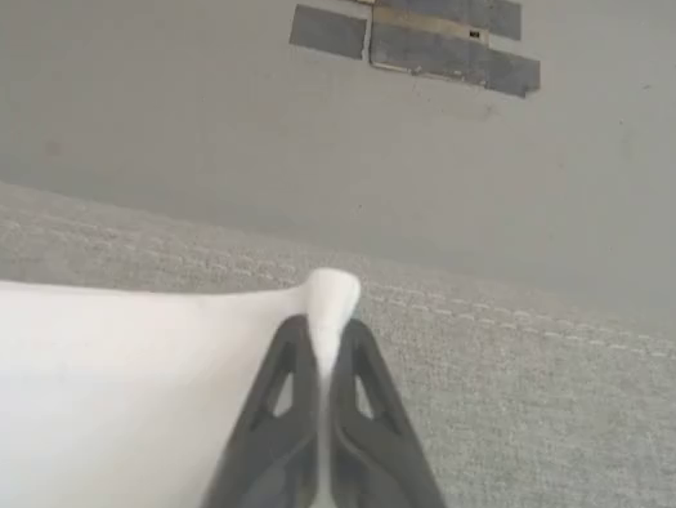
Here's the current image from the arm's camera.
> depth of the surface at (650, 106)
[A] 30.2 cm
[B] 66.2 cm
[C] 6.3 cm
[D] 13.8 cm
[B]
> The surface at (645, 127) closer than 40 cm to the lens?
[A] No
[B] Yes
[A]
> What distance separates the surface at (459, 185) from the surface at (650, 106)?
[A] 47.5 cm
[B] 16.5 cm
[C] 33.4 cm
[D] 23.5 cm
[D]
